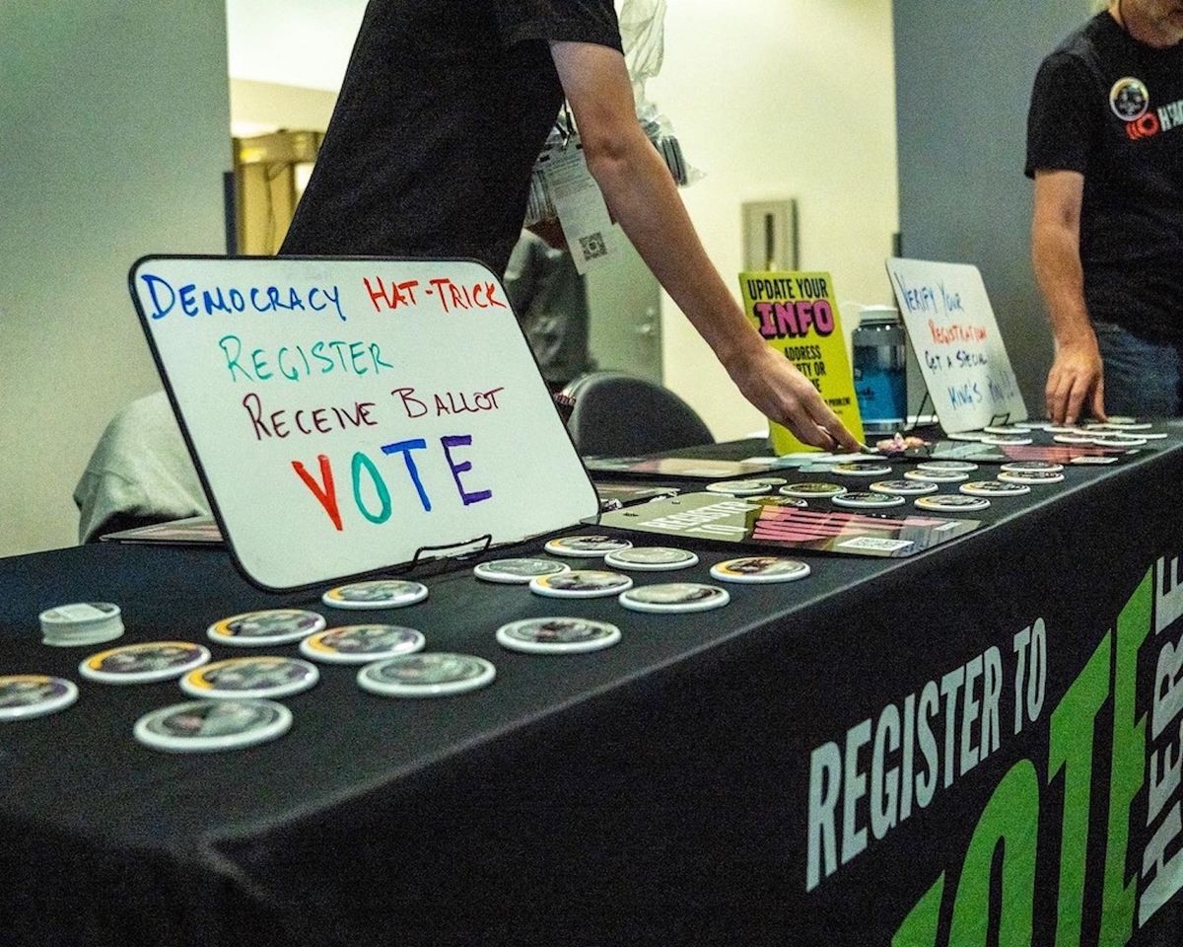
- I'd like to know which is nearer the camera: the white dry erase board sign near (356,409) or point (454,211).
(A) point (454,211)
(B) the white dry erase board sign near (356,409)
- B
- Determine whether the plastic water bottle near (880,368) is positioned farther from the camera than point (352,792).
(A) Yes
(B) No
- A
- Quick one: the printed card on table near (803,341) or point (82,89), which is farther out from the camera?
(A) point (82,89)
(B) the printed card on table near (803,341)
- A
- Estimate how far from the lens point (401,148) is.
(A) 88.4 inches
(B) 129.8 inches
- A
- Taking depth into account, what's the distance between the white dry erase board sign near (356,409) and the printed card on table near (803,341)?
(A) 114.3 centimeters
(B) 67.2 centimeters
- A
